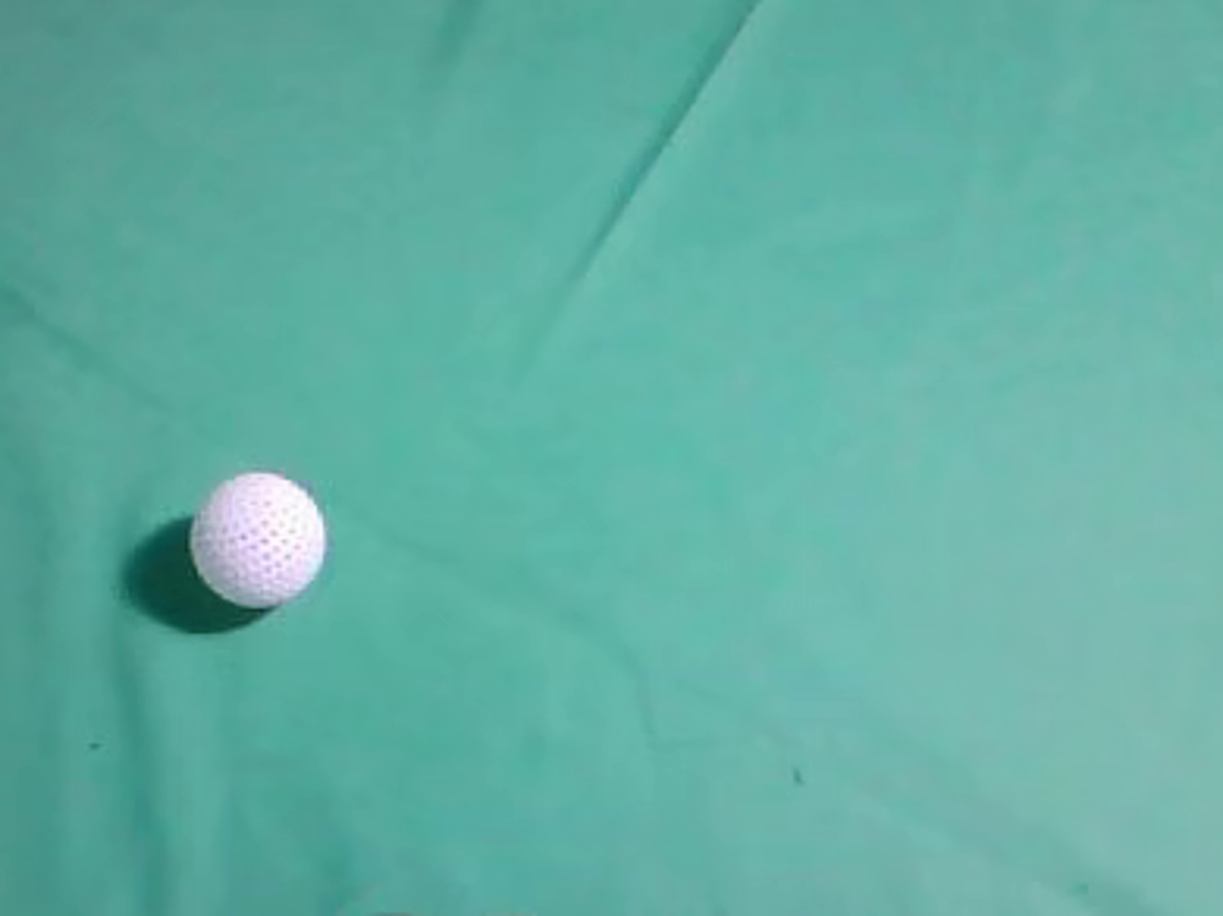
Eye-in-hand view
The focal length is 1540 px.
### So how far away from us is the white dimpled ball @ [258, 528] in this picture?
453 millimeters

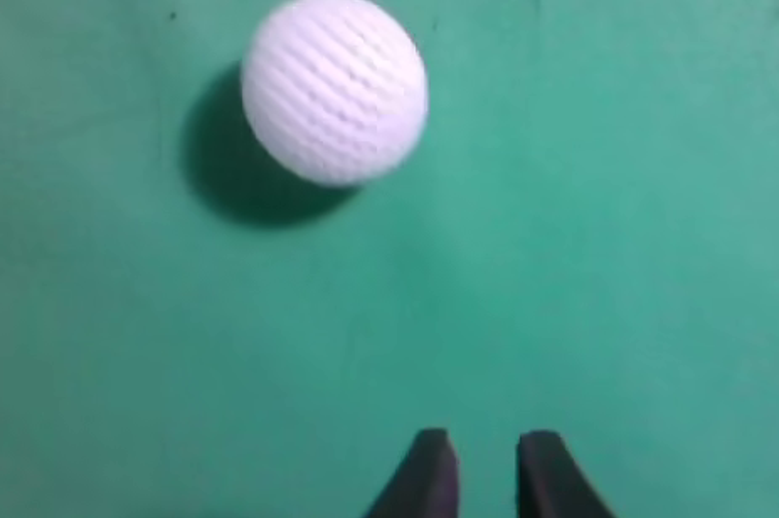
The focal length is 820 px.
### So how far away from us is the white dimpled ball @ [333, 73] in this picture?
162 millimeters

